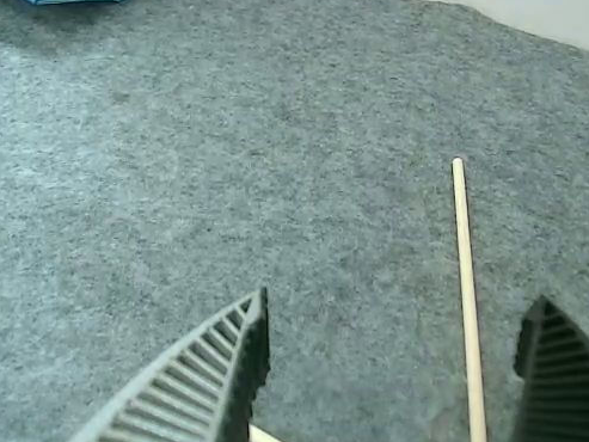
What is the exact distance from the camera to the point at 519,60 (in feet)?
1.236

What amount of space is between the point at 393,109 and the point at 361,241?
110mm

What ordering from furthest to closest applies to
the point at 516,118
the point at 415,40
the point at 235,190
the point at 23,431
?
1. the point at 415,40
2. the point at 516,118
3. the point at 235,190
4. the point at 23,431

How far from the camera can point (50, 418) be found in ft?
0.634

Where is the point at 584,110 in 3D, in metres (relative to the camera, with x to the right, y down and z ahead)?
(0.187, -0.071, 0.342)

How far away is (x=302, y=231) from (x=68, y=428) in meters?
0.125

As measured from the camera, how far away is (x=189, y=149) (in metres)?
0.290

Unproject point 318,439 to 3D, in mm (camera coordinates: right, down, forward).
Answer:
(9, 78, 194)

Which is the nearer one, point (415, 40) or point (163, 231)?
point (163, 231)

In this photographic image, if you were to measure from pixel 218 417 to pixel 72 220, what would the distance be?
19.1 centimetres

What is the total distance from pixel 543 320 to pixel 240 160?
204 millimetres

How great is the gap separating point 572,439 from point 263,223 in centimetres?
19.1

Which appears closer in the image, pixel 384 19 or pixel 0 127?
pixel 0 127

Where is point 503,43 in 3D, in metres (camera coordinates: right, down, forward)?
(0.153, -0.130, 0.390)

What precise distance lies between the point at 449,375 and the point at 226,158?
0.155 meters

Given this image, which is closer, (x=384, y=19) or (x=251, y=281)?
(x=251, y=281)

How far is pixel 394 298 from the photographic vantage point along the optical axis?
23.6 cm

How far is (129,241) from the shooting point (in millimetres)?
246

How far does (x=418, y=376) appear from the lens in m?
0.212

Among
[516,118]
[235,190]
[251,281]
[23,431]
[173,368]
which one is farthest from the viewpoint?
[516,118]

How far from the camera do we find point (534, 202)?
0.929 feet

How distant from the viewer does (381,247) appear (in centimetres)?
25.4

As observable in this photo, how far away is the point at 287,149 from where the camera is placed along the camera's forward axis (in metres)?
0.296
